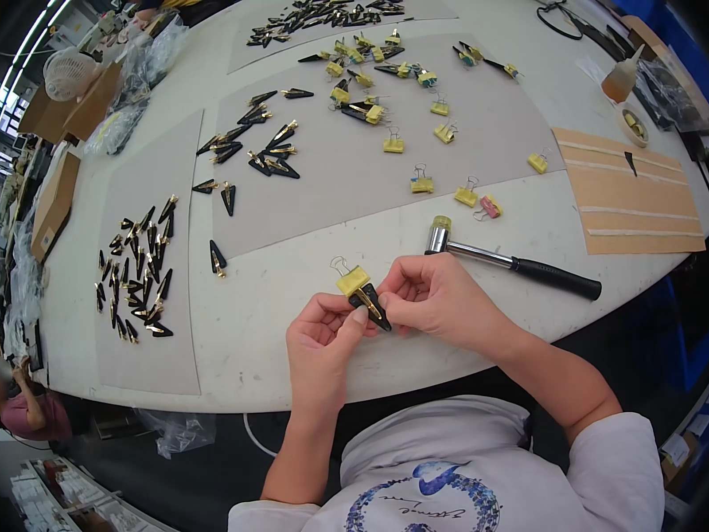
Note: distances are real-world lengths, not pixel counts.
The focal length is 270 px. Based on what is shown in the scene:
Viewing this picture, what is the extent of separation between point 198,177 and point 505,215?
1.565 ft

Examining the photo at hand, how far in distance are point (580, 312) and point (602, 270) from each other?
0.074 m

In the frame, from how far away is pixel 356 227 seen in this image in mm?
327

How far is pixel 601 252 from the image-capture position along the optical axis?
26.0 centimetres

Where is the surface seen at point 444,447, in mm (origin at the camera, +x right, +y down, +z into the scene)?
(122, 242, 292)

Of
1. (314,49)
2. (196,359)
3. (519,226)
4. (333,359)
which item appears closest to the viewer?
(333,359)

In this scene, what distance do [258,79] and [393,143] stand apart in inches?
13.40

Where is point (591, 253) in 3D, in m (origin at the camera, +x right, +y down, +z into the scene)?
(0.317, -0.017, 0.262)

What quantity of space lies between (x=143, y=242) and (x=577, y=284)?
0.686 metres

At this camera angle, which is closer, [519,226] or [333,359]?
[333,359]

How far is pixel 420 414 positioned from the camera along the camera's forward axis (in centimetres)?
35.5

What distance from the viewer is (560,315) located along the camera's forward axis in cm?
25.7

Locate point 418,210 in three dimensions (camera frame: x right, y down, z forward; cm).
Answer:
(7.6, -6.6, 31.6)

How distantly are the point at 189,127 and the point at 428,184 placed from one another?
19.29 inches

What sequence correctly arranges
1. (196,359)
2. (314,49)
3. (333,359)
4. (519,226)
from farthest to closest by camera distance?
(314,49) → (196,359) → (519,226) → (333,359)

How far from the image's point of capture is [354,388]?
29.1 centimetres

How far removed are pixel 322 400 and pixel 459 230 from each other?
234mm

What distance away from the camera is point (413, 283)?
26.6 centimetres

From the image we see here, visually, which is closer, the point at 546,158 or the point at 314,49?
the point at 546,158

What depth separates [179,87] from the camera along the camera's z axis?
49.4 cm

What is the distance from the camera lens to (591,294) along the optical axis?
0.807 feet

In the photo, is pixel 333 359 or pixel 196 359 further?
pixel 196 359

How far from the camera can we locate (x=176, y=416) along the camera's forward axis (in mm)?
427
